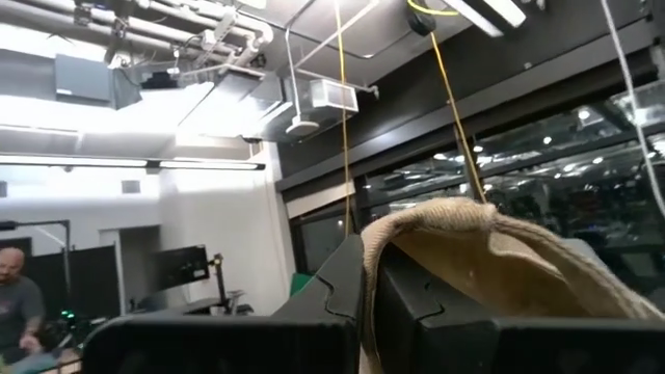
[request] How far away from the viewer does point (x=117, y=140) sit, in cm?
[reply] 326 cm
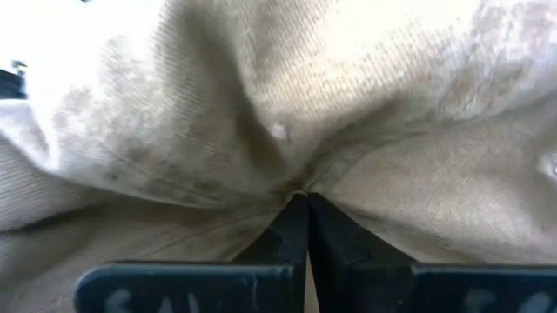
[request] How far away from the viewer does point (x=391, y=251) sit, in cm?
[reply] 6 cm
